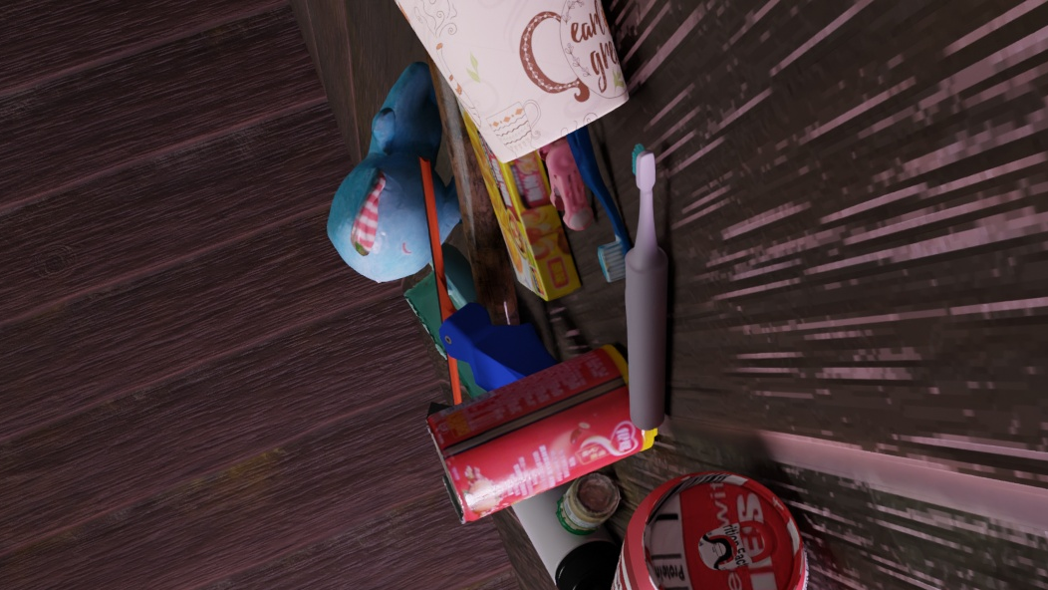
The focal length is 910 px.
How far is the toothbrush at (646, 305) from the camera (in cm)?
42.7
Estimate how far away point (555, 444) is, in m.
0.504
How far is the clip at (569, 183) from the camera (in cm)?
47.7
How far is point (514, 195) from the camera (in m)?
0.566
